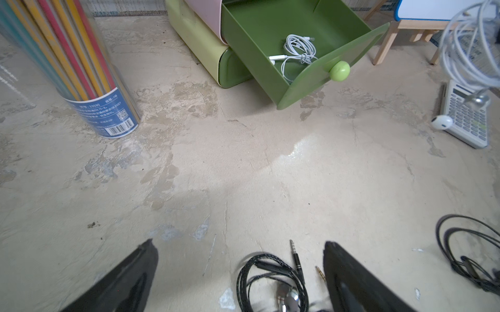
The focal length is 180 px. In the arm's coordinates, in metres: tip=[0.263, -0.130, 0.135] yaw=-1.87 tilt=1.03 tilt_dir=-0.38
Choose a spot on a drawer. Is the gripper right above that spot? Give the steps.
Drawer: pixel (262, 36)
Spot straight below the gripper: (228, 259)
Error right in the image ≈ 0.036 m
Error up in the image ≈ 0.272 m
Image right, in the arm's axes = (cos(yaw), sin(yaw)) = (cos(-1.87), sin(-1.87)) = (-0.295, -0.956)
Image up, in the arm's axes = (-sin(yaw), cos(yaw)) = (0.956, -0.295)
Move = error right × image right + error up × image up = 0.036 × (-0.295, -0.956) + 0.272 × (0.956, -0.295) = (0.249, -0.115) m
New position = tip + move = (0.263, -0.130) + (0.249, -0.115) = (0.512, -0.245) m
Distance to move = √(0.249² + (-0.115)²) = 0.274 m
Lined up (within 0.02 m)? 0.274 ≥ 0.02, so no
